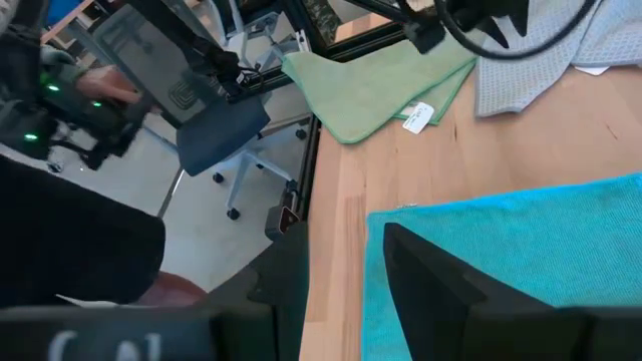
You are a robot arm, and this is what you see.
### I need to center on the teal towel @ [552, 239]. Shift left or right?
right

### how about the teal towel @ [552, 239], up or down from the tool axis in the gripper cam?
down

